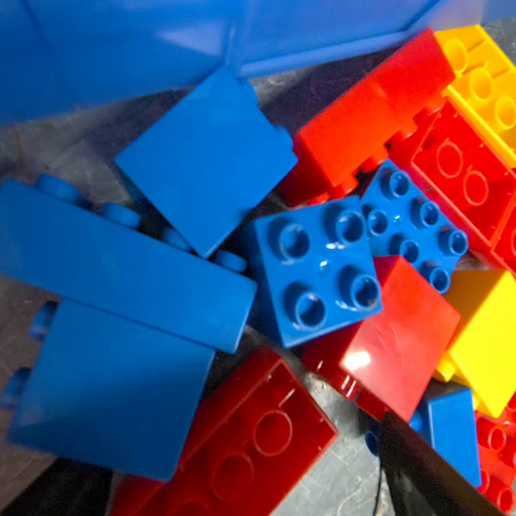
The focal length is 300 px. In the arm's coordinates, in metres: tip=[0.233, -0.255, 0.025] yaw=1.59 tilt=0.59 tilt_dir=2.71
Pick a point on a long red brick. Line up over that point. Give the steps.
Long red brick: pixel (239, 447)
Spot straight below the gripper: (247, 427)
Gap right in the image ~ -0.004 m
Gap up in the image ~ -0.003 m
Image right, in the arm's axes = (cos(yaw), sin(yaw)) = (cos(1.59), sin(1.59)) = (-0.019, 1.000)
Image up, in the arm's axes = (-sin(yaw), cos(yaw)) = (-1.000, -0.019)
Move = gap right * image right + gap up * image up = -0.004 * (-0.019, 1.000) + (-0.003) * (-1.000, -0.019) = (0.003, -0.004) m
Goal = tip + move = (0.233, -0.255) + (0.003, -0.004) = (0.236, -0.259) m
Length of the move = sqrt(0.003**2 + (-0.004)**2) = 0.005 m
Already lined up (within 0.02 m)? 0.005 < 0.02, so yes
